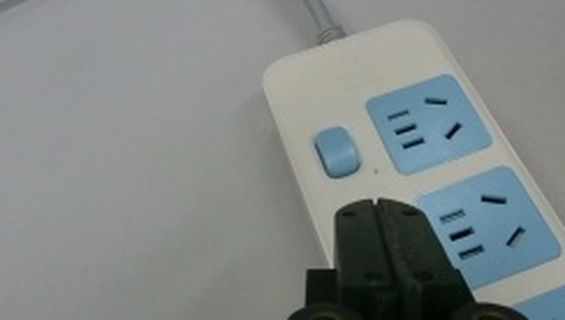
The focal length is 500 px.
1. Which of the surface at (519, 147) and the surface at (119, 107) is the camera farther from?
the surface at (119, 107)
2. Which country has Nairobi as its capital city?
Nairobi is the capital city of Kenya.
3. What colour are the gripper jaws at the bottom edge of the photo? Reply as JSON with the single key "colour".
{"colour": "black"}
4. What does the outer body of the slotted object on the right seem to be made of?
It seems to be made of hard plastic.
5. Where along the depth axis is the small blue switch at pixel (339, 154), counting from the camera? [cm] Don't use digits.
seventeen centimetres
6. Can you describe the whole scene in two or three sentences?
A white power strip with light blue socket panels and a blue rocker switch lies at an angle on a plain grey surface. A grey cord runs from its top end out of the photo. A dark gripper reaches in from the bottom and partly covers the strip.
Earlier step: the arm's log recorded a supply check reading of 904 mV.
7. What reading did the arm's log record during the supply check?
904 mV
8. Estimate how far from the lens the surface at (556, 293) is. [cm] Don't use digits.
thirteen centimetres
